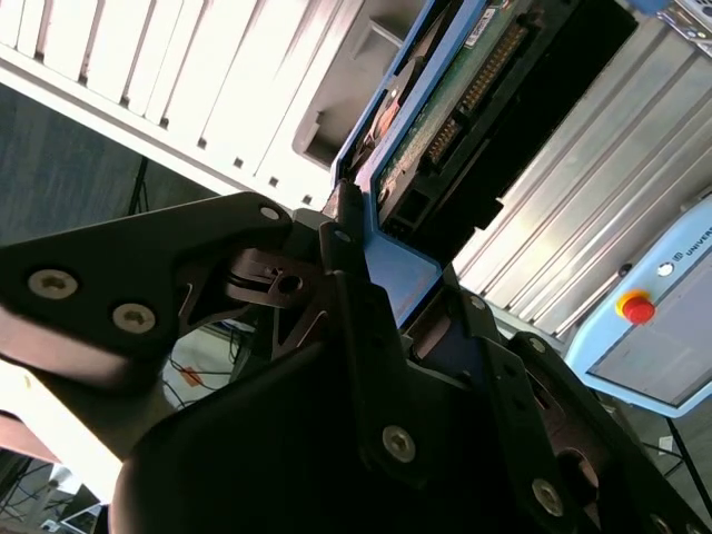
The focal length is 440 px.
| 3D dist the point at (17, 299) to the point at (428, 217) (millimetres) | 97 |
| the point at (528, 439) z-depth (millimetres) | 80 |
| the point at (576, 219) vs the point at (428, 217) closest | point at (428, 217) |
| distance between the point at (474, 326) and the point at (87, 43) (millimetres) | 448 |
| the point at (528, 439) → the point at (300, 333) length (millimetres) | 52 |
| the point at (474, 326) depth (from camera) (millimetres) | 114 |
| viewer distance to the point at (300, 333) (millimetres) | 102 |
